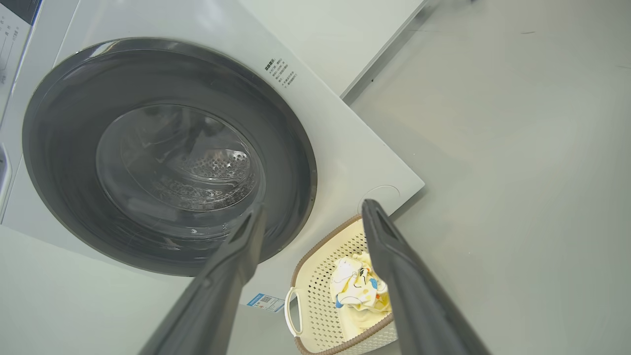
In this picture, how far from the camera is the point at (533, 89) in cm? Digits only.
53.7

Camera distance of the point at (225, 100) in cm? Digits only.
37.2

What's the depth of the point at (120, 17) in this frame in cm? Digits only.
30.9

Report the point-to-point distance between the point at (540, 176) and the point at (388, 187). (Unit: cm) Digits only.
27.5

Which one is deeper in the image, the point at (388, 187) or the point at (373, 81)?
point at (373, 81)

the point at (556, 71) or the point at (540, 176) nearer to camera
point at (540, 176)

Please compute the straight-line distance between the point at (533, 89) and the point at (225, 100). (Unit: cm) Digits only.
65.4

